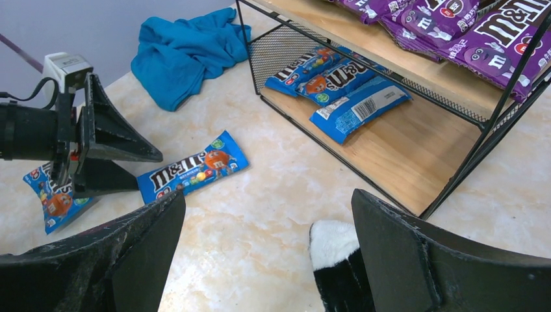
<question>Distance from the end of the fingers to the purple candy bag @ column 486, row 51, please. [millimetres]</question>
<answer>171 millimetres</answer>
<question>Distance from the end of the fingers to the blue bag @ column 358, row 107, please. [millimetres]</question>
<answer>255 millimetres</answer>
